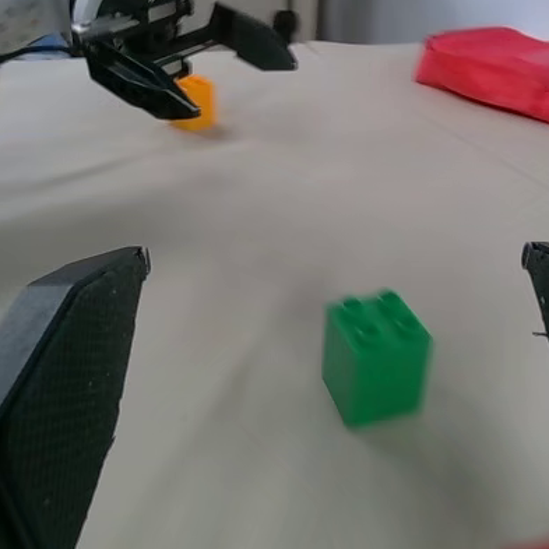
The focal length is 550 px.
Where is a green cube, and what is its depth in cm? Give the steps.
Position in the image: (375, 338)
Edges: (362, 298), (391, 416)
Apparent span = sqrt((391 - 362)^2 + (416 - 298)^2) = 122 px
Actual span ≈ 4.6 cm
Distance from the camera = focal length * actual span / apparent span = 550 * 4.6 / 122 = 20.7 cm
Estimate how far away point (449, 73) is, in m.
0.617
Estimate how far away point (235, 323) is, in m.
0.255
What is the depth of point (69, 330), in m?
0.070
